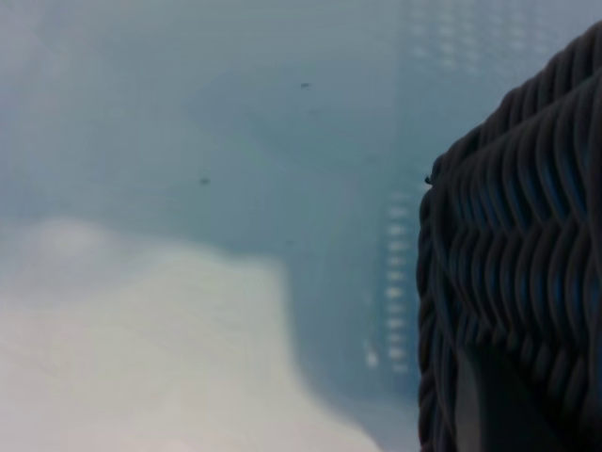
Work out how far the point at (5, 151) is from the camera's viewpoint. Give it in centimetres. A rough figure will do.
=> approx. 12 centimetres
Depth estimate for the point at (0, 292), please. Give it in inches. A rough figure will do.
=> approx. 5 inches
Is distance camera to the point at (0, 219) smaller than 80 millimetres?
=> no
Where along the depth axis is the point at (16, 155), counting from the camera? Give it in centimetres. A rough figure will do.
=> approx. 12 centimetres
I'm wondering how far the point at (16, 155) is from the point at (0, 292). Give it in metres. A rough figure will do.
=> approx. 0.03 metres
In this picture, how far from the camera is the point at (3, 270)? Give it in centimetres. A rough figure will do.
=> approx. 12 centimetres
